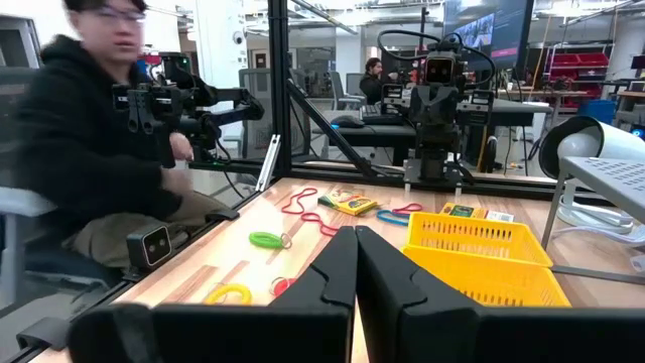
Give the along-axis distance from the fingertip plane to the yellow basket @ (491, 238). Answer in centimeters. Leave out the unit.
30.2
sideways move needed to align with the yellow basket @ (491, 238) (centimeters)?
22.2 right
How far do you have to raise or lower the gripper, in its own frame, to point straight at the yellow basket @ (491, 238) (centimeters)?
17.5 down
